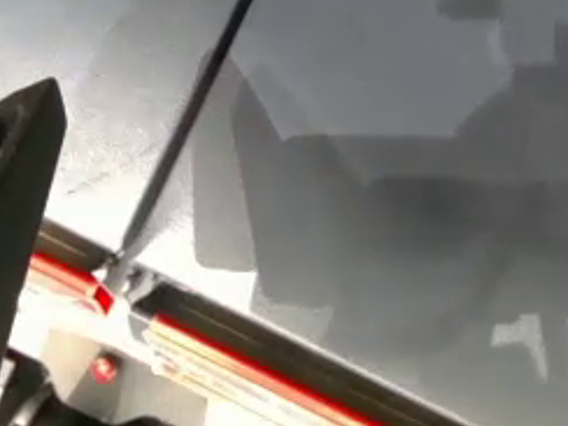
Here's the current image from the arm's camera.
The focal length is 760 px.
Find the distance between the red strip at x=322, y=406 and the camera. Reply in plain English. The image puts the red strip at x=322, y=406 at a depth of 189 millimetres.
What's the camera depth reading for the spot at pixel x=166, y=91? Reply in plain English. From where the picture was taken, the spot at pixel x=166, y=91 is about 193 millimetres away.
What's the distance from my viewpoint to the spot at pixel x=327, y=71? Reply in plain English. The camera's distance to the spot at pixel x=327, y=71 comes out to 189 millimetres.
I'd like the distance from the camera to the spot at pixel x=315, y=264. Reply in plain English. The spot at pixel x=315, y=264 has a depth from the camera of 189 millimetres.
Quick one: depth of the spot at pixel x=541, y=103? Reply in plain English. The spot at pixel x=541, y=103 has a depth from the camera of 185 millimetres.
